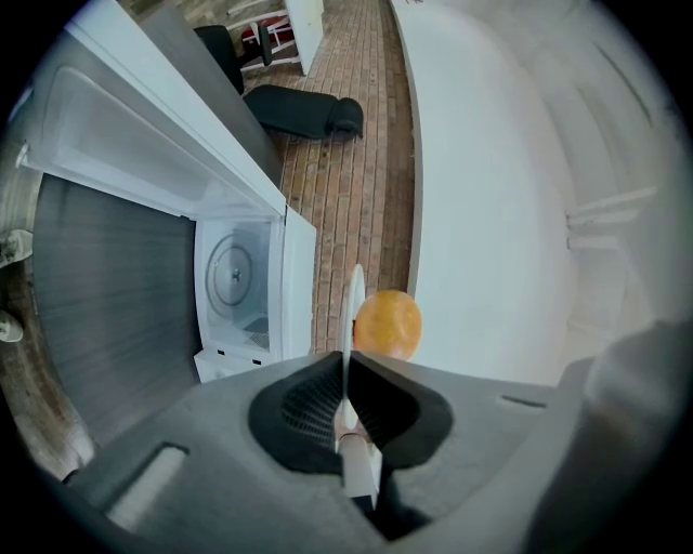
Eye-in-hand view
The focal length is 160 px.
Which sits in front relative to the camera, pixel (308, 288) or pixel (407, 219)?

Pixel (308, 288) is nearer the lens.

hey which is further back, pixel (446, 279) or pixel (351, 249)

Farther: pixel (351, 249)

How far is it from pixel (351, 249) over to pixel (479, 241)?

That's roughly 61.8 centimeters.

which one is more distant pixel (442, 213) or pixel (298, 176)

Pixel (298, 176), by depth.

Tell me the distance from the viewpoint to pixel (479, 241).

Pixel (479, 241) sits about 63.5 centimeters away.

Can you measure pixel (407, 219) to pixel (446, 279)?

~34.9 centimeters

